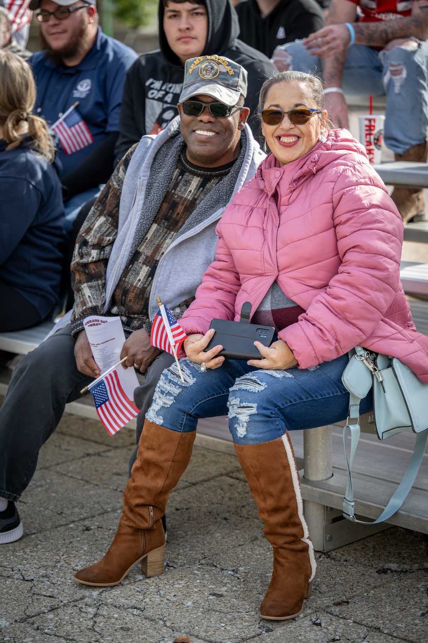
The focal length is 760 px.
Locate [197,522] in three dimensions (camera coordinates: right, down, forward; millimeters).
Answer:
(-65, 814, 3064)

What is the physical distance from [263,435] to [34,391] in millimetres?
1048

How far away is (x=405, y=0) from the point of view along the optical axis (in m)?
4.38

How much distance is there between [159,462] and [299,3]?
3.60 meters

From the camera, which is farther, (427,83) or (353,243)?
(427,83)

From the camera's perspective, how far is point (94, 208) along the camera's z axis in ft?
10.4

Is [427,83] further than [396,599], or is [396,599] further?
[427,83]

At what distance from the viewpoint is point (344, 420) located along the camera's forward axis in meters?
2.54

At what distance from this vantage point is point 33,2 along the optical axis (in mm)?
4488

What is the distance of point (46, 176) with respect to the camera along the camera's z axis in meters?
3.57

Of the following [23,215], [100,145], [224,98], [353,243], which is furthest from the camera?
[100,145]

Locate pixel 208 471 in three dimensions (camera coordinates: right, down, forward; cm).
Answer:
(-3, 73, 368)

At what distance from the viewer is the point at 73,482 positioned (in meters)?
3.54

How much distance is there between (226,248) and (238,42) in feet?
5.98

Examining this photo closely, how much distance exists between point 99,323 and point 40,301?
872 mm

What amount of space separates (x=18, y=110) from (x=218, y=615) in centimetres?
241

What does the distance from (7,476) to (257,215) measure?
136cm

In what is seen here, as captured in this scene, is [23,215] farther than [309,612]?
Yes

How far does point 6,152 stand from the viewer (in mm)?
3490

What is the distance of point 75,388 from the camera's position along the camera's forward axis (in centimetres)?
299

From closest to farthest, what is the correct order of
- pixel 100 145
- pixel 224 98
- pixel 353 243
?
1. pixel 353 243
2. pixel 224 98
3. pixel 100 145

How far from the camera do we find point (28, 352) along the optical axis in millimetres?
3514

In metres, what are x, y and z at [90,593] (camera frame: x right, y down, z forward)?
(-0.41, 0.89, 2.48)
